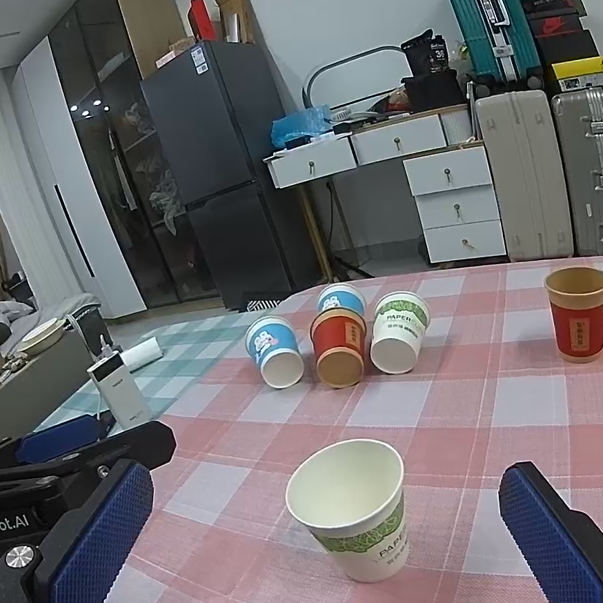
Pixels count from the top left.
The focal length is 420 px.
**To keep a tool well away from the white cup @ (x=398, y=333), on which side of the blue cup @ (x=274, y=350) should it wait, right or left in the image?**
left

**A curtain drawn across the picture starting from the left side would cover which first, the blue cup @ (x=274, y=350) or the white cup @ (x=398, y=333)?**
the blue cup

